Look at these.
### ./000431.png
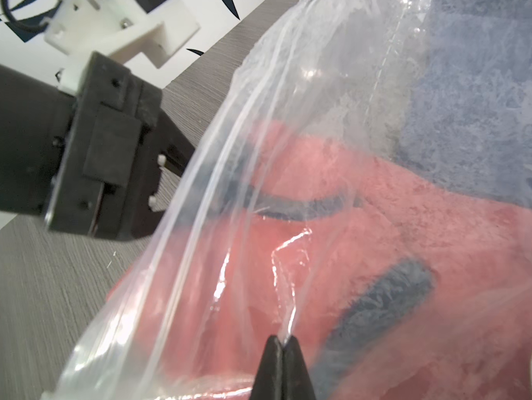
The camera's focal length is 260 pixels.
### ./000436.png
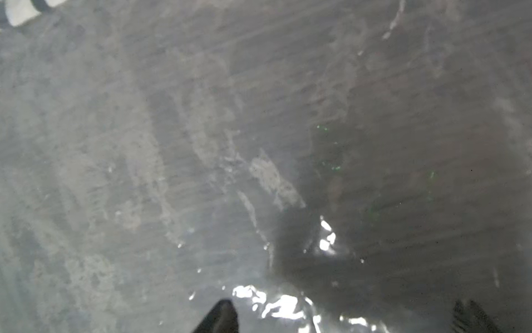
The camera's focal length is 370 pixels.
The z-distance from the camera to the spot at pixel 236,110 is 5 inches.
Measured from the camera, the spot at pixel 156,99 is 5 inches away.
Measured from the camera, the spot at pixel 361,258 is 4 inches away.
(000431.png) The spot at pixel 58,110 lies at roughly 5 inches from the camera.
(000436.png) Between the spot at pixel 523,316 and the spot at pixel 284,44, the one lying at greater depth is the spot at pixel 284,44.
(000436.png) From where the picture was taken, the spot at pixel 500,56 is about 3 inches away.
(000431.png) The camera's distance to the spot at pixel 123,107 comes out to 5 inches.
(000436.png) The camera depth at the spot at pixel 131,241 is 6 inches.
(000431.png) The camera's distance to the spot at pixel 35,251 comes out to 14 inches.
